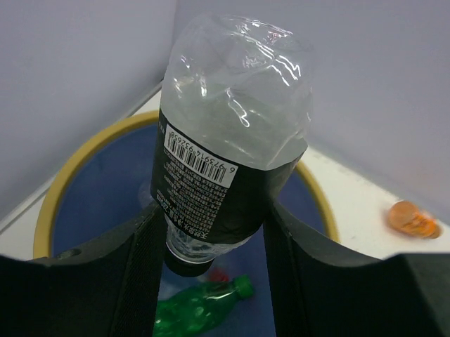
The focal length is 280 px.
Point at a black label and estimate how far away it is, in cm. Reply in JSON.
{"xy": [218, 199], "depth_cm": 11.0}
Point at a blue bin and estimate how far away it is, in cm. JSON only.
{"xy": [91, 198], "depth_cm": 26.7}
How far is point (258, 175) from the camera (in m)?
0.103
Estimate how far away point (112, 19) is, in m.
0.455
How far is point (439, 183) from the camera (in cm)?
65.5
